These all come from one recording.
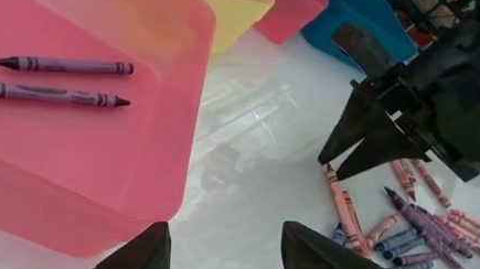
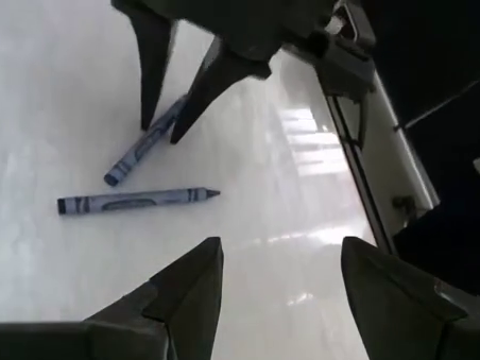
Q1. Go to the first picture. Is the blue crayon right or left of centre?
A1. right

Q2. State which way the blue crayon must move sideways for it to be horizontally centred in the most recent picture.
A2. right

